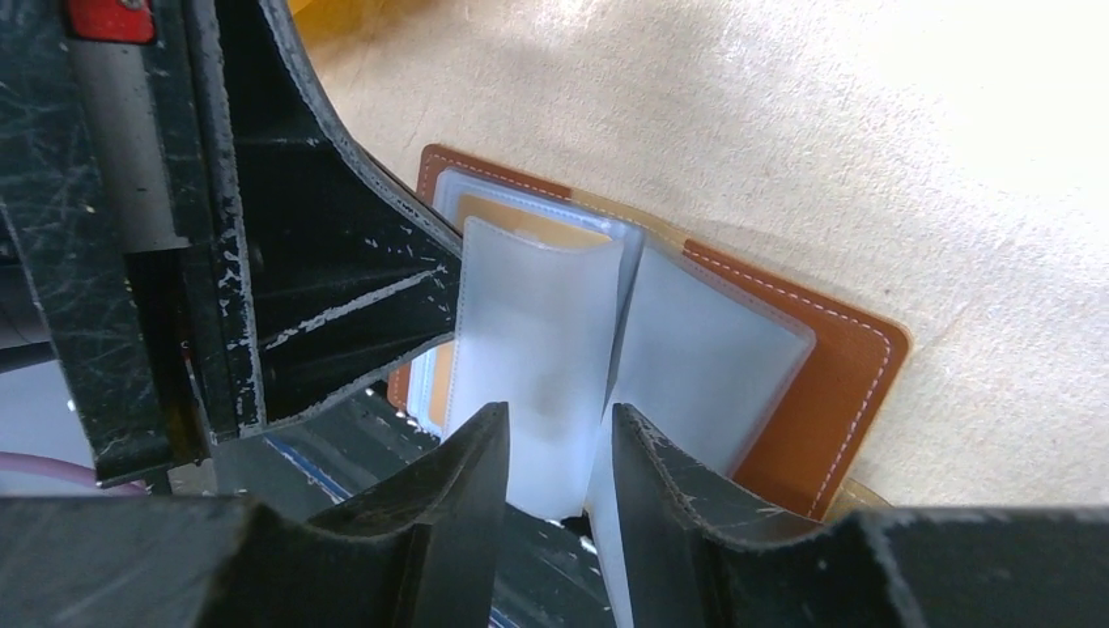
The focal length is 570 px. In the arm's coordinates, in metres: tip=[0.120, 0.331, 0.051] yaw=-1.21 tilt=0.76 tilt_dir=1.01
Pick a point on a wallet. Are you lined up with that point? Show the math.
Wallet: at (617, 313)
Going straight down, the gripper lands at: (605, 388)
Gap right in the picture ~ 0.003 m
Gap up in the picture ~ 0.024 m
Picture right, in the arm's axes = (cos(yaw), sin(yaw)) = (cos(-1.21), sin(-1.21)) = (0.353, -0.936)
Picture up, in the arm's axes = (-sin(yaw), cos(yaw)) = (0.936, 0.353)
Move = gap right * picture right + gap up * picture up = 0.003 * (0.353, -0.936) + 0.024 * (0.936, 0.353) = (0.024, 0.006) m
Goal = tip + move = (0.120, 0.331) + (0.024, 0.006) = (0.144, 0.337) m
Length of the move = sqrt(0.024**2 + 0.006**2) = 0.025 m
Lined up (within 0.02 m)? 0.025 >= 0.02, so no
